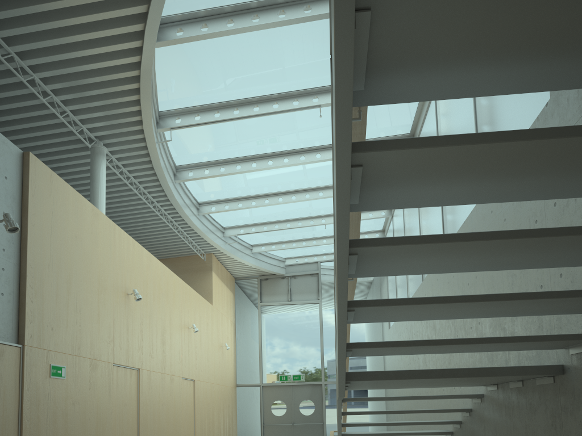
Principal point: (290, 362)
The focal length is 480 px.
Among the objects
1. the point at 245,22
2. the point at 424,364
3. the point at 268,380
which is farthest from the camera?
the point at 268,380

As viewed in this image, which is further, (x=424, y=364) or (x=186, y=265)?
(x=186, y=265)

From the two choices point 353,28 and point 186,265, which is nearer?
point 353,28

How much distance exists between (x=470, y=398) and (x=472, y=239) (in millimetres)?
3674

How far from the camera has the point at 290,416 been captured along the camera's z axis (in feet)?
50.3

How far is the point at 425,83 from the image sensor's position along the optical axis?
1487 millimetres

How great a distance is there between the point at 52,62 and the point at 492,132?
19.2 feet

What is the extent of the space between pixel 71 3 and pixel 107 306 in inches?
135

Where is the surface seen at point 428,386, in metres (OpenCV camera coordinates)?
(1.38, 0.25, 4.87)

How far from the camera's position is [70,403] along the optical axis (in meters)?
5.70

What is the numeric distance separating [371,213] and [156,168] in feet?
19.9

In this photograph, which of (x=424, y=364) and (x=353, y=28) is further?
(x=424, y=364)

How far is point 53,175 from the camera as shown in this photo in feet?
18.1

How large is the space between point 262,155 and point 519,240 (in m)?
7.77

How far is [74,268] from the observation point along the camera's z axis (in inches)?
233

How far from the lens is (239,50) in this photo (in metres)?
6.19

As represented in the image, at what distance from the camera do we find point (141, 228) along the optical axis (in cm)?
1075

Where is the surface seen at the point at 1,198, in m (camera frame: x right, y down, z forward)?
(-2.84, -1.61, 4.74)

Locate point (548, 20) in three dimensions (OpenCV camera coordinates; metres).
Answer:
(0.67, -0.89, 1.26)

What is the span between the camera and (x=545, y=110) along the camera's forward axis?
11.4 ft

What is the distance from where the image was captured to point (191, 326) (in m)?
10.8

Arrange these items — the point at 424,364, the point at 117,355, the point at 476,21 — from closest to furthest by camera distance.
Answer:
the point at 476,21 → the point at 117,355 → the point at 424,364

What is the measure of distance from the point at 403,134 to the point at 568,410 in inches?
274
